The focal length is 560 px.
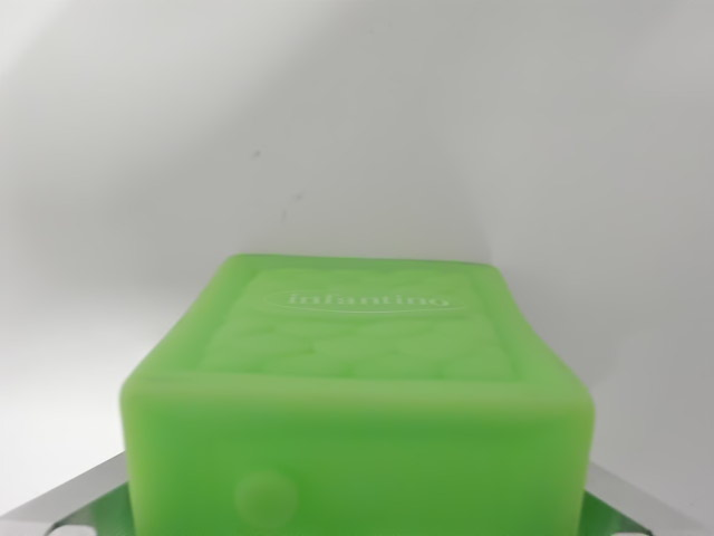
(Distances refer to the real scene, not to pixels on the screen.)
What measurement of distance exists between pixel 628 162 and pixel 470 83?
0.032 meters

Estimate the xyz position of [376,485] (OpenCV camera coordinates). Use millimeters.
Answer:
(1, 26, 67)

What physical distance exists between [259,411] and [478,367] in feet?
0.091

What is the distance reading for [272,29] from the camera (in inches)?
3.75

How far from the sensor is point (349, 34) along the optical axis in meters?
0.095

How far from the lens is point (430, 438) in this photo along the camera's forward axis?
66mm

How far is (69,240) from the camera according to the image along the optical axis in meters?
0.107

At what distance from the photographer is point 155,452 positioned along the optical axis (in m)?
0.066

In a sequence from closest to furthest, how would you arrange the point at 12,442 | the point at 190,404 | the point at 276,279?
the point at 190,404, the point at 276,279, the point at 12,442

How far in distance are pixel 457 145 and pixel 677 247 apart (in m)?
0.046

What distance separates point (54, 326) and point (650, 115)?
118 mm

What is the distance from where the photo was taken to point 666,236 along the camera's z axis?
0.105 m

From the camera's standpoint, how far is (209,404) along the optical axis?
0.065 m

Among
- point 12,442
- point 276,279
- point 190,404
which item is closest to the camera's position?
point 190,404

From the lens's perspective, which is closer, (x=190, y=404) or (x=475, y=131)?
(x=190, y=404)

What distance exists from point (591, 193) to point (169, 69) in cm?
7.8

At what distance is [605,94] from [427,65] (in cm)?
3.1

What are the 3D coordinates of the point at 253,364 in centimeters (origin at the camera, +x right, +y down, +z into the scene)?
(-1.4, 1.2, 7.1)

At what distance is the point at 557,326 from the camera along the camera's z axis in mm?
111

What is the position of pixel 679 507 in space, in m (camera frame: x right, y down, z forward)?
(0.068, 0.052, 0.123)

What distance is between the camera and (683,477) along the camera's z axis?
4.76 inches

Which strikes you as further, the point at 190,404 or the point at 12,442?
the point at 12,442
